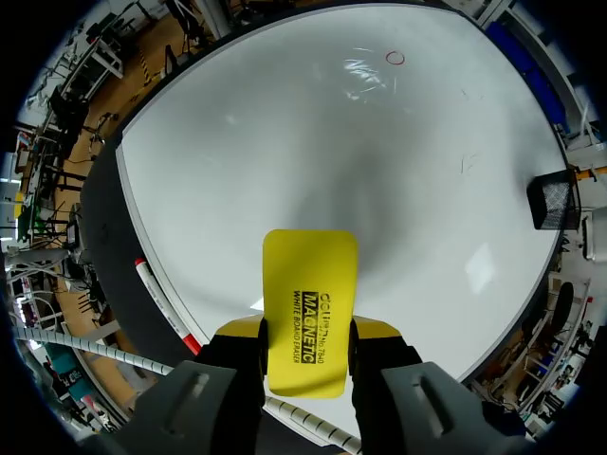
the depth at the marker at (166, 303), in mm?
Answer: 170
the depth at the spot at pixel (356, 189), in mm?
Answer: 166
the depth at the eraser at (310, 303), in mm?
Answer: 92
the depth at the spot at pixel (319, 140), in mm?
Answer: 167
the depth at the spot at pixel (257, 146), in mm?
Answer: 168
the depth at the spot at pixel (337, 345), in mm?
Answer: 91
